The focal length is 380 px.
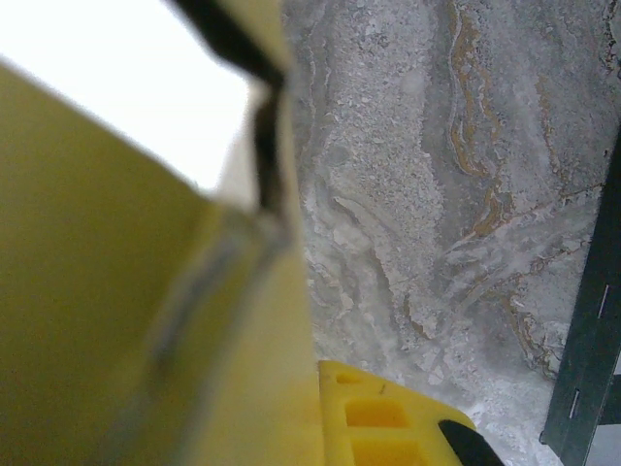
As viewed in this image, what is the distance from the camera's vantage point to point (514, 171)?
222mm

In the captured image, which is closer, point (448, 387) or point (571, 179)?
point (571, 179)

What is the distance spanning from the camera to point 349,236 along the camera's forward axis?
22.9 centimetres

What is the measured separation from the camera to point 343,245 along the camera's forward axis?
0.756ft

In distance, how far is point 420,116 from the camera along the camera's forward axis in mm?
208

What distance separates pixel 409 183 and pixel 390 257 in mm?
48

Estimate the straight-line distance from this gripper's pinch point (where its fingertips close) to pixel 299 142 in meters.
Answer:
0.143

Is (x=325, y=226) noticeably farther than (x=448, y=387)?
No

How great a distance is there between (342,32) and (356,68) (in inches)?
0.74

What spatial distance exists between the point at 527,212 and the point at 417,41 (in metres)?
0.121

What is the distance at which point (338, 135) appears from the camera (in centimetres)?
20.8

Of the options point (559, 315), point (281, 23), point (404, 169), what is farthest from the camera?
point (559, 315)

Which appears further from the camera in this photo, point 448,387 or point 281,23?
point 448,387

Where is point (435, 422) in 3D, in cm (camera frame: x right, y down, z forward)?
(2.0, 3.1, 6.2)

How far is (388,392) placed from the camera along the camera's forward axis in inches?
2.87

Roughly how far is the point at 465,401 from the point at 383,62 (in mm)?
241

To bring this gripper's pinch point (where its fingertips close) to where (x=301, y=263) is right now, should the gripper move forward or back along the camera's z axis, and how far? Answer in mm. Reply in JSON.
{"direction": "forward", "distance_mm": 140}

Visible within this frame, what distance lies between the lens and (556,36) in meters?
0.198

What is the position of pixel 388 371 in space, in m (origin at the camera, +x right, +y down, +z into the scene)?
(0.054, 0.097, 0.265)

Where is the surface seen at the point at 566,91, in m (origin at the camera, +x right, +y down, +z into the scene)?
(0.141, -0.079, 0.208)

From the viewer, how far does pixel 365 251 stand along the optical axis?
0.233 metres

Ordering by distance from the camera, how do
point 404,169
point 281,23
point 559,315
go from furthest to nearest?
point 559,315 > point 404,169 > point 281,23

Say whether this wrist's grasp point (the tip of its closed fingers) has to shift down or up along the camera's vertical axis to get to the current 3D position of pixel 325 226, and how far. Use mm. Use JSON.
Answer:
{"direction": "up", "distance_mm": 39}

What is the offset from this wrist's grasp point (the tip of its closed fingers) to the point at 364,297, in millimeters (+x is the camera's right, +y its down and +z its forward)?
(33, 6, 150)

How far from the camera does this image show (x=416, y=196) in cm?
22.3

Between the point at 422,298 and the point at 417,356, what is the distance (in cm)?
4.6
